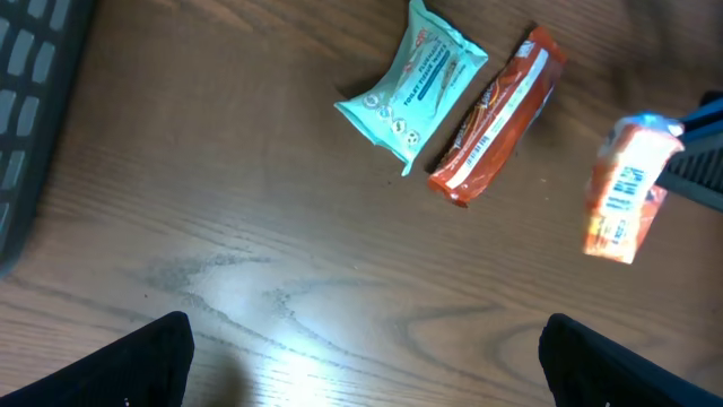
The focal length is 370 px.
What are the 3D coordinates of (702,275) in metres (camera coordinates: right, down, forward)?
(0.364, 0.076, 0.391)

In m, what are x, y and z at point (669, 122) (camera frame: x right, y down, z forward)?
(0.167, -0.045, 0.199)

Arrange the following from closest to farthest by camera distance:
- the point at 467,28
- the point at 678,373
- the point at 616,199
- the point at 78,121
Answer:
the point at 616,199, the point at 78,121, the point at 467,28, the point at 678,373

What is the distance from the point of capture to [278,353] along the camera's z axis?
0.331 metres

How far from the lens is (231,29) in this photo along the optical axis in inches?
11.75

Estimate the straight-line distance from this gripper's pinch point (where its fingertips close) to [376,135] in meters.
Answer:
0.217

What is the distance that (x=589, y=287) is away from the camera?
373 mm

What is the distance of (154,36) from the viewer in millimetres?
291

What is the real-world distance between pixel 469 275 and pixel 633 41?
27.8 centimetres

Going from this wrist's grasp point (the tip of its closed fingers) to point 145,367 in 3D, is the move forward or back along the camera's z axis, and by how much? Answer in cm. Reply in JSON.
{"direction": "back", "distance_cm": 1.9}

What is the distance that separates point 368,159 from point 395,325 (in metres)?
0.156

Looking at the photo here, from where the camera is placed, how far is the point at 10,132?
22.7cm

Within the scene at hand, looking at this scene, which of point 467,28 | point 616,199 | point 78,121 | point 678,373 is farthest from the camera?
point 678,373

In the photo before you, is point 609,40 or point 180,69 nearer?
point 180,69

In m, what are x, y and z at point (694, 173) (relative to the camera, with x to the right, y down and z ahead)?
(0.185, -0.017, 0.204)

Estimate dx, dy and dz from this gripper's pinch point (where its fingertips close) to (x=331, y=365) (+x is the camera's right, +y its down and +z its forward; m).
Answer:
(-0.029, 0.116, 0.244)

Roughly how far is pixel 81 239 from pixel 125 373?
292 mm

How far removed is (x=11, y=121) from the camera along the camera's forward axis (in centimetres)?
22.5

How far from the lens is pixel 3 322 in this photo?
0.964 ft

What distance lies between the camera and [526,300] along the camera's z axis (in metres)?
0.364

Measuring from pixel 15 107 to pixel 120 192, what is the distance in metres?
0.091

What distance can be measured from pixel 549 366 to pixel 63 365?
37.8 centimetres

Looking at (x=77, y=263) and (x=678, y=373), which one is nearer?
(x=77, y=263)

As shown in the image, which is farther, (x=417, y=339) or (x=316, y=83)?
(x=417, y=339)

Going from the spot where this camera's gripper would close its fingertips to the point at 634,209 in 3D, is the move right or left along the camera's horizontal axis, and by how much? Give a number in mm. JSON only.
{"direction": "right", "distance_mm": 156}

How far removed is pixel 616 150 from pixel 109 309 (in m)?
0.389

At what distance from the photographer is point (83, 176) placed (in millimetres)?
293
